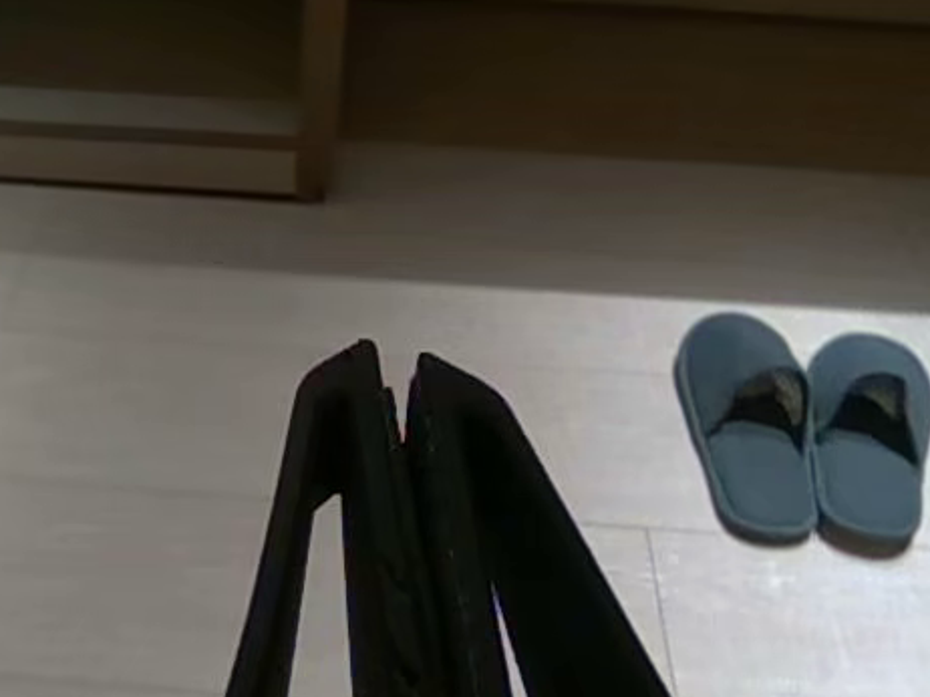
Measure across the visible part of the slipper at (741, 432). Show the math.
Real size ≈ 9.7 cm
Edges: (699, 446), (806, 412)
Apparent size = sqrt((806 - 699)^2 + (446 - 412)^2) = 112 px
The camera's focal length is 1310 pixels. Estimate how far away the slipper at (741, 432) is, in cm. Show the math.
Depth = focal length * real size / apparent size = 1310 * 9.7 / 112 = 113.5 cm
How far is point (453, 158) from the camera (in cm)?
144.8
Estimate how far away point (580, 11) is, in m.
1.733
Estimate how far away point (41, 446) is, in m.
1.095
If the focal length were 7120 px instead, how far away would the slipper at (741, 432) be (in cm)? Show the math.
Depth = focal length * real size / apparent size = 7120 * 9.7 / 112 = 616.6 cm
